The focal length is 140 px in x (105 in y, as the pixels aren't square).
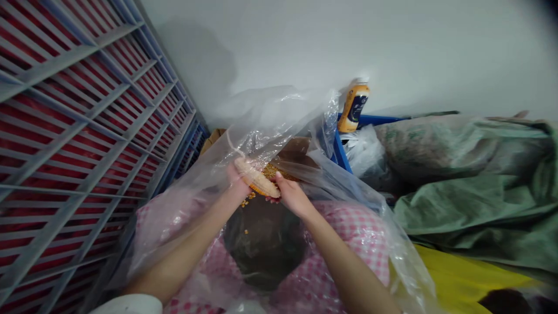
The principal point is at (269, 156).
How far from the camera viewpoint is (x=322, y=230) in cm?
22.7

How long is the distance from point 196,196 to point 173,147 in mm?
217

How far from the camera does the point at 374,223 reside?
256mm

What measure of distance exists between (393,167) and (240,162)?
54.5cm

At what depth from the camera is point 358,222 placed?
261 millimetres

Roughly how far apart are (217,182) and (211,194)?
3.6cm

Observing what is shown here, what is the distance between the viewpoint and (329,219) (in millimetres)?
310

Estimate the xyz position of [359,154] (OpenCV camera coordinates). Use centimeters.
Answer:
(30.9, -1.1, 47.1)

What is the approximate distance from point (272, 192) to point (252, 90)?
456 mm

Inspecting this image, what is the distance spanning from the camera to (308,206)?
0.243m

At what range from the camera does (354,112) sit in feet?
1.488

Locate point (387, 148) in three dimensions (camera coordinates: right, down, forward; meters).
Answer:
(0.415, -0.036, 0.482)

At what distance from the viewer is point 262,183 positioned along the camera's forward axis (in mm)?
274

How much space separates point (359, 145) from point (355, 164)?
9.3 cm

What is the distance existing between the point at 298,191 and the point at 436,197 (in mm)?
336

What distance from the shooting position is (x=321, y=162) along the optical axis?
0.404 meters

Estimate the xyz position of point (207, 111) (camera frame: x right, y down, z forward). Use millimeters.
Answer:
(-264, -255, 583)

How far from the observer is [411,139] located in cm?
42.0
